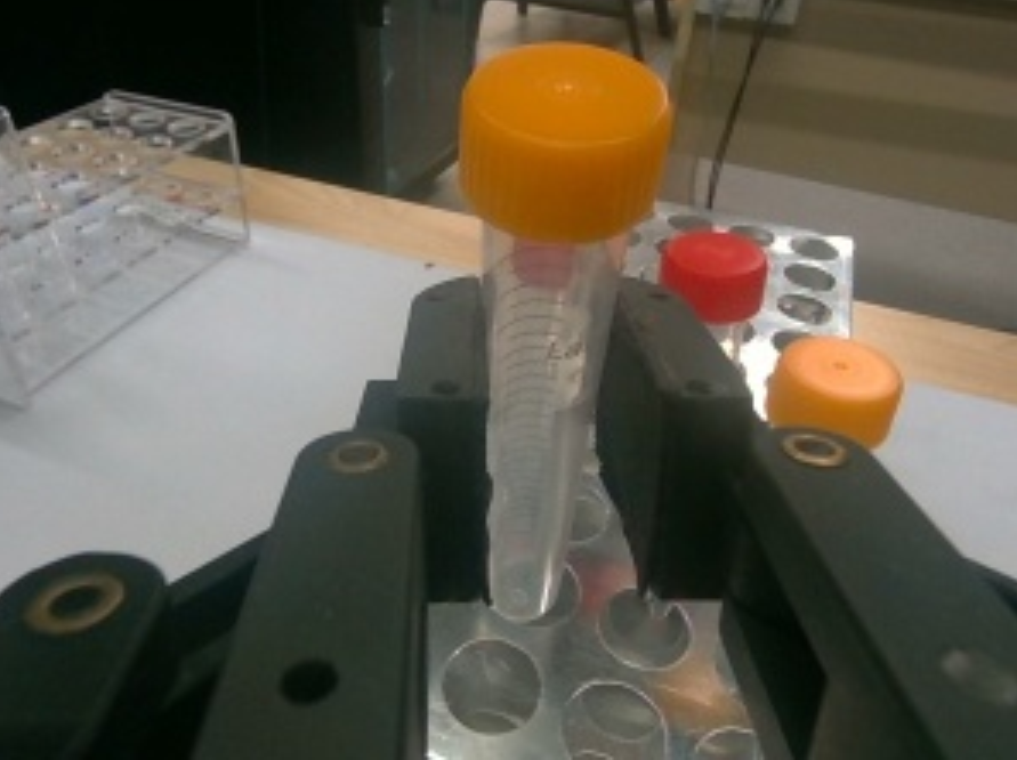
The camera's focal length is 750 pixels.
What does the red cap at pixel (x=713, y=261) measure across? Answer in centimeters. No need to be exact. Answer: ~2 centimeters
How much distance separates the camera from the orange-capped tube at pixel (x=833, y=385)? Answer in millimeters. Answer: ~124 millimeters
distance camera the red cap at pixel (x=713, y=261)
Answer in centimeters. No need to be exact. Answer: ~15 centimeters
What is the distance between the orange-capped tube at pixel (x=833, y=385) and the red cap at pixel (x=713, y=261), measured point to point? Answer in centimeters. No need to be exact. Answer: ~3 centimeters
